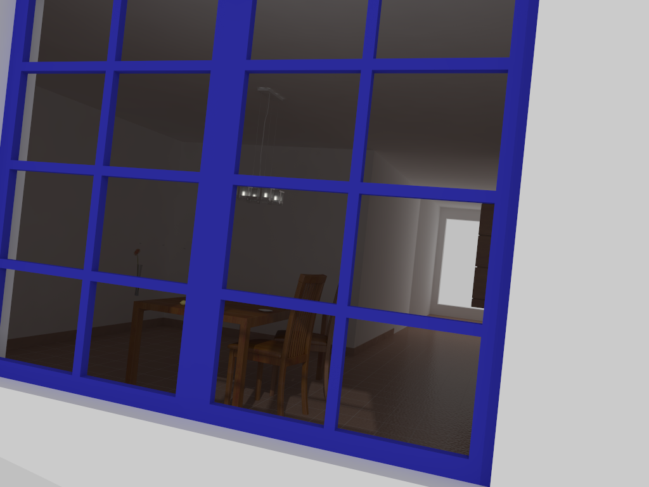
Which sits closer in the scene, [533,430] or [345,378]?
[533,430]

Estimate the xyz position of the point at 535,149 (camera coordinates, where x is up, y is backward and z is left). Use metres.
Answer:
(0.22, -1.30, -0.49)

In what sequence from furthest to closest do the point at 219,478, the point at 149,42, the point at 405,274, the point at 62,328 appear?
the point at 405,274, the point at 62,328, the point at 149,42, the point at 219,478

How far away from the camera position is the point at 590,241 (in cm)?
126

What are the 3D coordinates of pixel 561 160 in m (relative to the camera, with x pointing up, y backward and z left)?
(0.19, -1.28, -0.54)

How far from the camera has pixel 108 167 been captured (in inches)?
70.1

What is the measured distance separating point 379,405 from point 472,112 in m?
2.55

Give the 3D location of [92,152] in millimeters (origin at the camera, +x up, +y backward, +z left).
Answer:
(982, -6070, 2509)

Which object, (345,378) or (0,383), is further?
(345,378)

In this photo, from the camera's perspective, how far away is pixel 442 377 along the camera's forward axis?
19.9 feet

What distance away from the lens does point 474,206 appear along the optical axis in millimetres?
12113

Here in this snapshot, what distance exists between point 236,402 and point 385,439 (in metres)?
2.42

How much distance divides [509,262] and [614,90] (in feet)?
1.49

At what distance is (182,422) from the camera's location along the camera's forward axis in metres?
1.62

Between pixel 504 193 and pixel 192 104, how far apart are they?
4506mm

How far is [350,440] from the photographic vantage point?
1499 millimetres

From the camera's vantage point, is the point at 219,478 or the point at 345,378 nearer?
the point at 219,478

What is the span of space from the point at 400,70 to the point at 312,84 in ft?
9.65

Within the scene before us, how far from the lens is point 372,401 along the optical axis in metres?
4.79

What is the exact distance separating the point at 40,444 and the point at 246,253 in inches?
220

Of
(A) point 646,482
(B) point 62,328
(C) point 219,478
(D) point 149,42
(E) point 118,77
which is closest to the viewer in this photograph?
(A) point 646,482

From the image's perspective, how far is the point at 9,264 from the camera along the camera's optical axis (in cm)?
189

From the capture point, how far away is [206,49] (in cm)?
376
